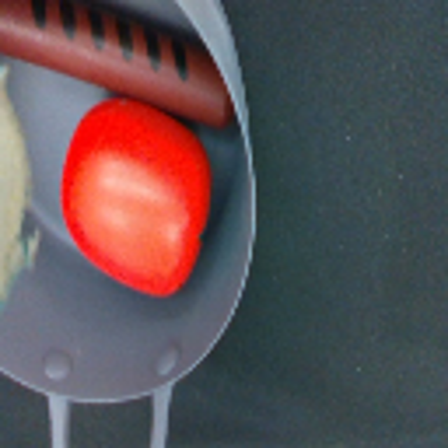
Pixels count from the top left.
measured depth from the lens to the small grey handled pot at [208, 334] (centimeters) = 16.8
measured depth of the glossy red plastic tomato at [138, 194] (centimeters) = 16.1
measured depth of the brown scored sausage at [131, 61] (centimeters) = 16.9
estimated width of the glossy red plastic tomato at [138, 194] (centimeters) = 5.5
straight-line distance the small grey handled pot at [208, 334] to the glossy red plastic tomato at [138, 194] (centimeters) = 4.9
